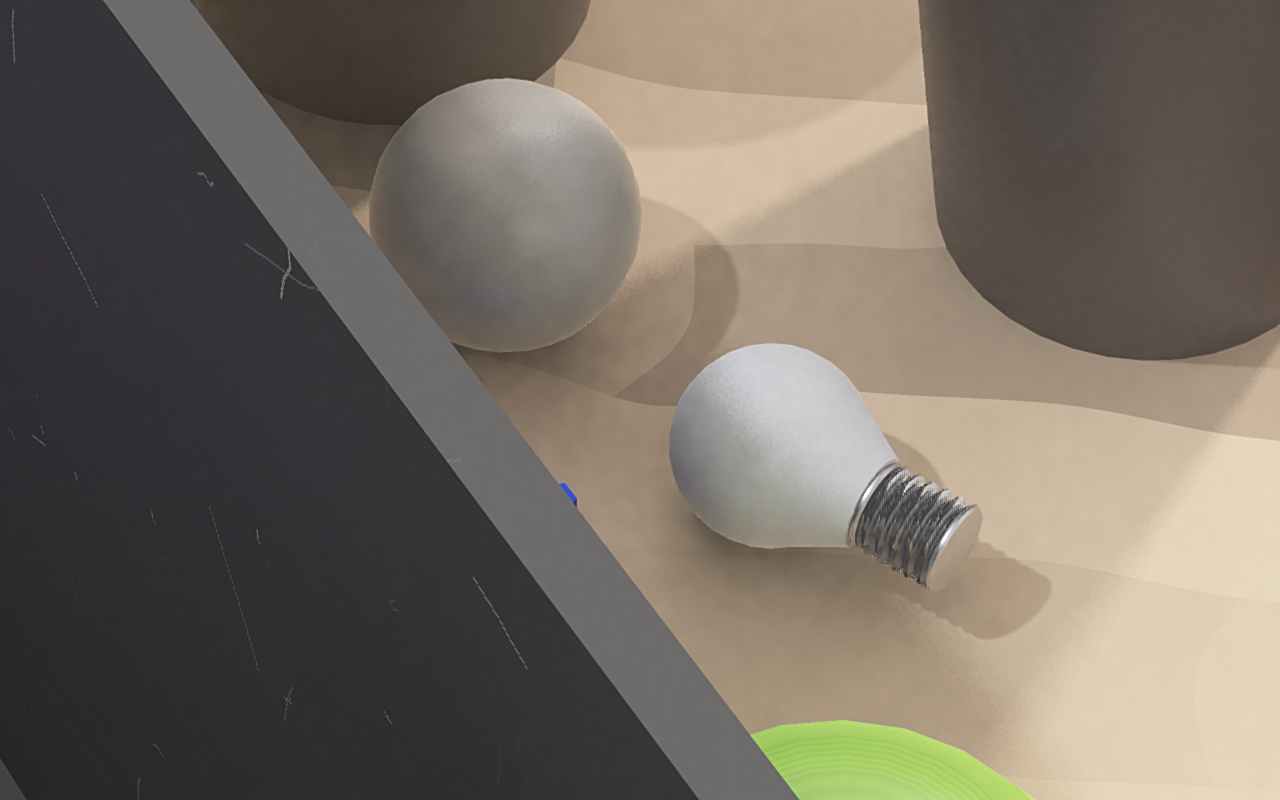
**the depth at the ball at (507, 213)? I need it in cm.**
57.8 centimetres.

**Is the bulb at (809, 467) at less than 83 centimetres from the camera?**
Yes.

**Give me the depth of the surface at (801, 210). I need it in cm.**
62.6 centimetres.

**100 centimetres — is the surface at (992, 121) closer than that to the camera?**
Yes.

